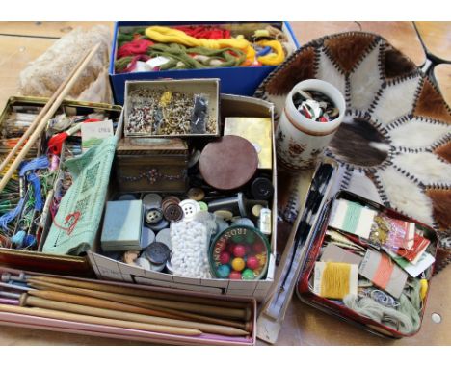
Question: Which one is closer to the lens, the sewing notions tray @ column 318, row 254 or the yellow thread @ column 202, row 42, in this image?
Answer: the sewing notions tray

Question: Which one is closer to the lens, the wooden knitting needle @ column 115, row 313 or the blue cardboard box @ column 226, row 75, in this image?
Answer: the wooden knitting needle

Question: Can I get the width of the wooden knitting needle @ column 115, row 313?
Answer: roughly 1.0 cm

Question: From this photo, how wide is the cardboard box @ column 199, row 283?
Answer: roughly 25.9 cm

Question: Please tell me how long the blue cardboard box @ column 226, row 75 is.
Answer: roughly 30.6 cm

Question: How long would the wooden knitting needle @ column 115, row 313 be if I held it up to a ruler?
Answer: roughly 29.3 cm

